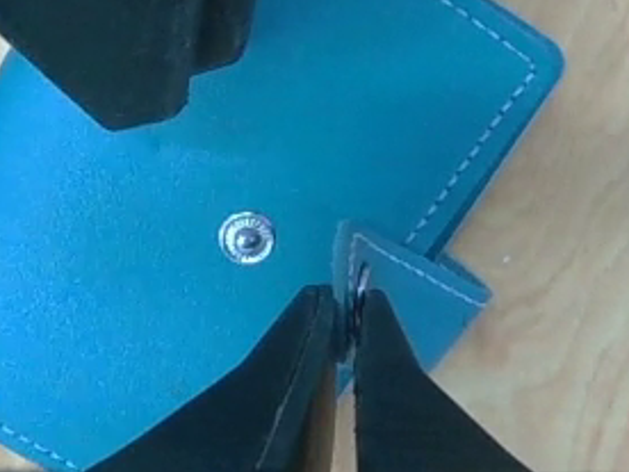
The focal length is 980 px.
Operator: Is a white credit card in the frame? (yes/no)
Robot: no
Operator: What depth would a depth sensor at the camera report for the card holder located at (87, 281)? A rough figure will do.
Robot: approx. 0.16 meters
